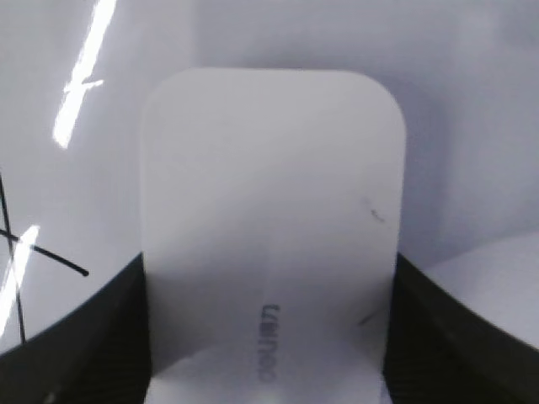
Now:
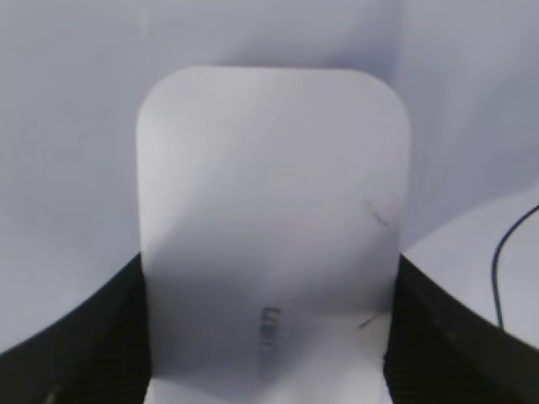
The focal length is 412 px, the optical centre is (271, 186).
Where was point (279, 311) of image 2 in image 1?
moved
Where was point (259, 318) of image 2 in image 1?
moved
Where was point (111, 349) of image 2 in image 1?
on the gripper
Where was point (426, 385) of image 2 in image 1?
on the gripper
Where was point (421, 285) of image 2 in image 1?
on the gripper
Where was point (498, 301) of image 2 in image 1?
out of view
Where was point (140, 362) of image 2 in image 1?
on the gripper
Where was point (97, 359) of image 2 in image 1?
on the gripper
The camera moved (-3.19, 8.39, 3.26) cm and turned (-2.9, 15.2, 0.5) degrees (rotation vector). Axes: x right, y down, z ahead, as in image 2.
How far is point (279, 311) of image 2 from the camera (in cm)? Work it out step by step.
Same point in image 1: it moved, so can't triangulate
Depth ≈ 10.0 cm
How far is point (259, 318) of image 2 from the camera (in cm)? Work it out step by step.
Same point in image 1: it moved, so can't triangulate
Depth ≈ 10.1 cm
